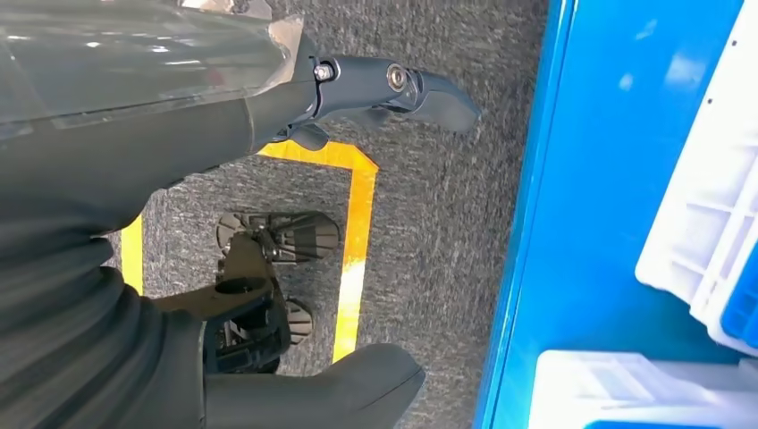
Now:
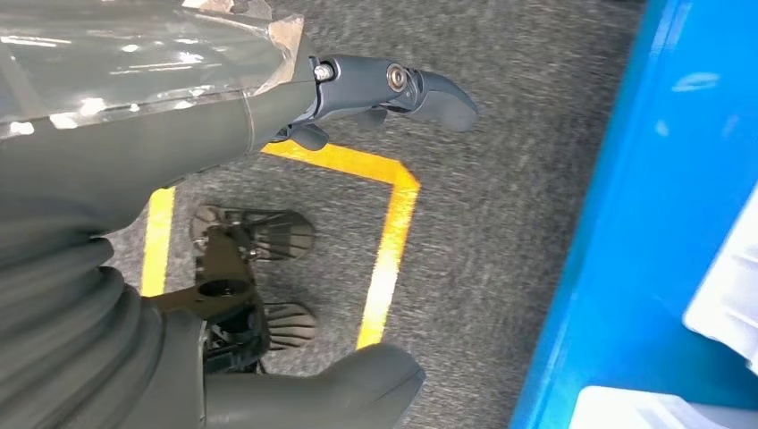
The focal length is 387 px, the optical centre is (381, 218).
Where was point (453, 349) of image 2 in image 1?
[432, 331]
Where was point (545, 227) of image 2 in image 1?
[510, 198]
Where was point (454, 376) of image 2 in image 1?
[436, 359]
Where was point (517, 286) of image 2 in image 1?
[489, 261]
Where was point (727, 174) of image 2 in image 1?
[660, 117]
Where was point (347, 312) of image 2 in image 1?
[321, 301]
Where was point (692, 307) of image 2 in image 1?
[641, 260]
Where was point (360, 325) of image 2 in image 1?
[336, 314]
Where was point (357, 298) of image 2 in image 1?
[330, 286]
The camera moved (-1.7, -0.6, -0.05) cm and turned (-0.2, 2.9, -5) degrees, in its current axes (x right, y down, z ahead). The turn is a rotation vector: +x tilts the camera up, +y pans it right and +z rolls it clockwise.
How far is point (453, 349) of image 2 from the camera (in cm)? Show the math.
Match in image 1: (432, 331)
Lens distortion: small
Corrected for the turn = (432, 331) rotated by (0.2, -2.9, 5) degrees = (402, 332)
Disparity in x = 402 - 453 = -51 px
Pixels from centre = 402 - 381 = 21 px
Depth = (focal length * move right - pixels from centre * move ahead) / disparity = (387 * (-1.7) - 21 * (-0.05)) / (-51) = (-657.9 - (-1.05)) / (-51) = -656.85 / (-51) = 12.9 cm
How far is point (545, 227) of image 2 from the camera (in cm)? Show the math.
Match in image 1: (510, 198)
Lens distortion: small
Corrected for the turn = (510, 198) rotated by (0.2, -2.9, 5) degrees = (490, 207)
Disparity in x = 490 - 545 = -55 px
Pixels from centre = 490 - 381 = 109 px
Depth = (focal length * move right - pixels from centre * move ahead) / disparity = (387 * (-1.7) - 109 * (-0.05)) / (-55) = (-657.9 - (-5.45)) / (-55) = -652.45 / (-55) = 11.9 cm
